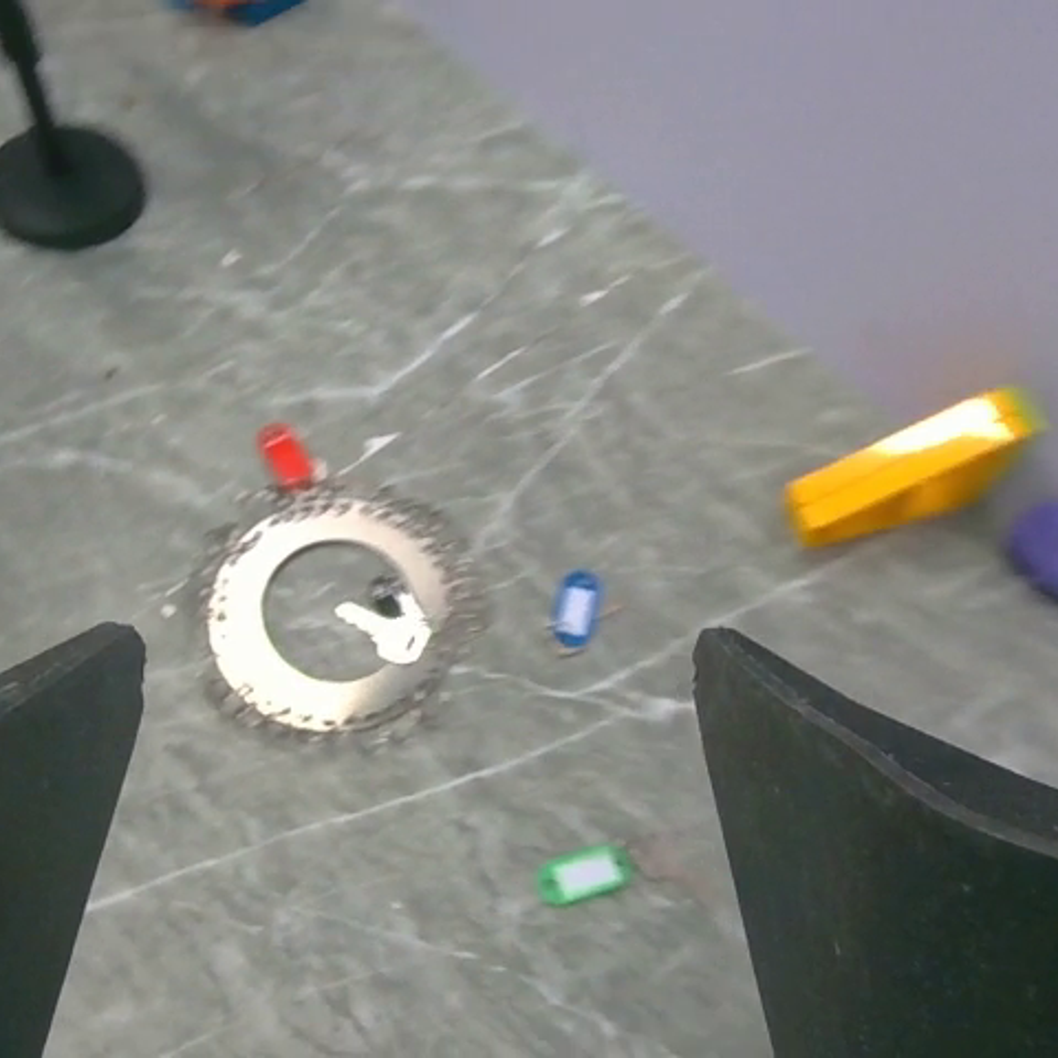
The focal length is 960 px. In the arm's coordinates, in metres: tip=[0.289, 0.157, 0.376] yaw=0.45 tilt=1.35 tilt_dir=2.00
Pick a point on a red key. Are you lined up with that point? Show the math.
Red key: pixel (292, 468)
Where the gripper would land if it went straight down: (371, 906)
Offset right in the image ≈ -0.058 m
Offset up in the image ≈ 0.248 m
Image right, in the arm's axes = (cos(yaw), sin(yaw)) = (cos(0.45), sin(0.45)) = (0.900, 0.435)
Image up, in the arm's axes = (-sin(yaw), cos(yaw)) = (-0.435, 0.900)
Move = offset right * image right + offset up * image up = -0.058 * (0.900, 0.435) + 0.248 * (-0.435, 0.900) = (-0.160, 0.198) m
New position = tip + move = (0.289, 0.157) + (-0.160, 0.198) = (0.129, 0.355) m
Length of the move = sqrt((-0.160)^2 + 0.198^2) = 0.255 m
Lined up (within 0.02 m)? 0.255 >= 0.02, so no
